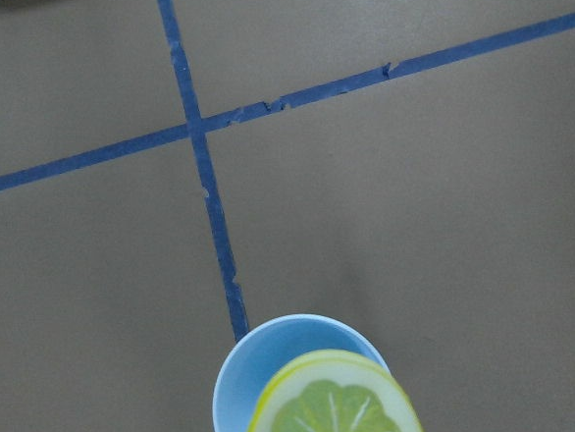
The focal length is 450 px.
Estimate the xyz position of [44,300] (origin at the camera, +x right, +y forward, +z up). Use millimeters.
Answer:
(-159, 298, -56)

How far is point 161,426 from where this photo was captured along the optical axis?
27.8 centimetres

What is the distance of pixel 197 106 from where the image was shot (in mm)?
305

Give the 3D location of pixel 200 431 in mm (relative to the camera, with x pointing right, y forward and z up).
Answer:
(-53, 275, -131)

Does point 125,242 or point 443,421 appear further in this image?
point 125,242

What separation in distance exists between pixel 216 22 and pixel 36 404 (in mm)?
277

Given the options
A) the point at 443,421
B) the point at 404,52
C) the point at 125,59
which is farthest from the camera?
the point at 125,59

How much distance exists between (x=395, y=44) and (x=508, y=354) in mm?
205

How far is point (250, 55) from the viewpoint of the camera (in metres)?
0.31

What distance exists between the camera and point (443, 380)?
0.26 meters

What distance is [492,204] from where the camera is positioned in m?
0.27

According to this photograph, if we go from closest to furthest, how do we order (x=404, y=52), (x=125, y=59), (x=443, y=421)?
1. (x=443, y=421)
2. (x=404, y=52)
3. (x=125, y=59)

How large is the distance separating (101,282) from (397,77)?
0.764 ft

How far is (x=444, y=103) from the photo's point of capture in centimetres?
28.6

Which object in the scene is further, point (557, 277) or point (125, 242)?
point (125, 242)

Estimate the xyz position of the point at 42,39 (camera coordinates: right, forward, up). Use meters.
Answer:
(-0.174, 0.325, 0.125)

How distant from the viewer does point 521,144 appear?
0.909 feet

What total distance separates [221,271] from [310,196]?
2.91 inches

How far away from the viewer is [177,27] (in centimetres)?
31.5

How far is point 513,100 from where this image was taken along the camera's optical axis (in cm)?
28.1

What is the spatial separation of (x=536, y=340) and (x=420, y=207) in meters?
0.10

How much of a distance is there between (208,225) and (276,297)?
6.4 centimetres
